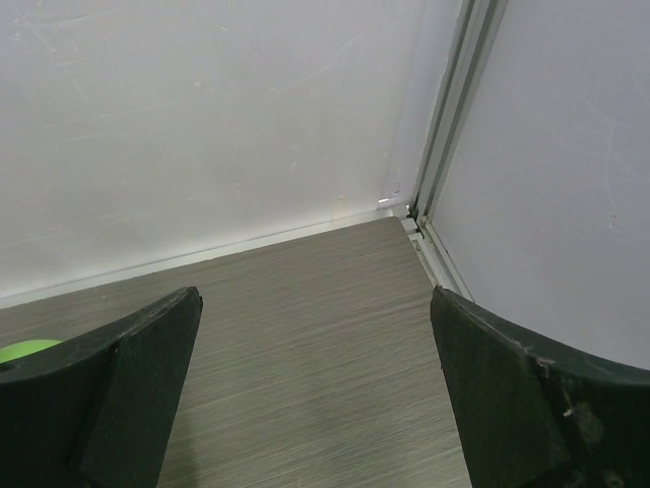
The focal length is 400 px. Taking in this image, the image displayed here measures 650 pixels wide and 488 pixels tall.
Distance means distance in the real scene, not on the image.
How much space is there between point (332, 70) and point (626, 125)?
268 millimetres

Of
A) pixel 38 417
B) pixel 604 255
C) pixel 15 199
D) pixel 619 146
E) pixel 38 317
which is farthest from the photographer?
pixel 38 317

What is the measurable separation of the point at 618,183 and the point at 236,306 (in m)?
0.429

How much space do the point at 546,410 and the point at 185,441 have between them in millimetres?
449

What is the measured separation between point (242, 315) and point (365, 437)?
21.1 cm

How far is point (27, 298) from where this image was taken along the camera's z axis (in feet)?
1.782

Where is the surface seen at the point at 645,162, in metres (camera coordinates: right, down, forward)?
(0.238, -0.063, 0.288)

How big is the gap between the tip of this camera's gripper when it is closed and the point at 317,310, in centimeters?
38.1

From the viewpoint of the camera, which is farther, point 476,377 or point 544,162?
point 544,162

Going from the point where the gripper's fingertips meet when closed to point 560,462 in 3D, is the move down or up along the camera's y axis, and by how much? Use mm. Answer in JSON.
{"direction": "down", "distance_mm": 21}

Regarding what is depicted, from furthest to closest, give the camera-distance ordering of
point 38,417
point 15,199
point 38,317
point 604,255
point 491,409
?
point 38,317, point 15,199, point 604,255, point 491,409, point 38,417

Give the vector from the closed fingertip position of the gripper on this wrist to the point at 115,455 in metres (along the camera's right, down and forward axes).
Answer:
(-0.044, 0.029, -0.060)

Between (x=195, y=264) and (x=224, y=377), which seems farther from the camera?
(x=195, y=264)

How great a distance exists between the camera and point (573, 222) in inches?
14.44

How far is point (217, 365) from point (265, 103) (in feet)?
1.020

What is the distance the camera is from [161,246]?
0.567m

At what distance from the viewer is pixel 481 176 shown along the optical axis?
1.603 feet

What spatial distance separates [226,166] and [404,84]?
23.1 cm

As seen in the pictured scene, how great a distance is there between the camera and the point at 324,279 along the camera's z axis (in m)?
0.552

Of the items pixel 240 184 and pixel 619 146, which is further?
pixel 240 184

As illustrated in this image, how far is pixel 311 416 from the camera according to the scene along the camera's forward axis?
1.478 ft

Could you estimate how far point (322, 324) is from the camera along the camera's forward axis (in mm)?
514

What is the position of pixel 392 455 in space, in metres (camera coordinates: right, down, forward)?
(0.079, 0.223, 0.426)

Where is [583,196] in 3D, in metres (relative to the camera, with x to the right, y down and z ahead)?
(0.233, -0.046, 0.349)

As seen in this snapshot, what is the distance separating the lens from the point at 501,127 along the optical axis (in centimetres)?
43.1

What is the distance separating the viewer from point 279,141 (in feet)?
1.566

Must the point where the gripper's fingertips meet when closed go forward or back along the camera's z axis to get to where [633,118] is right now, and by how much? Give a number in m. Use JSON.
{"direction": "forward", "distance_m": 0.139}
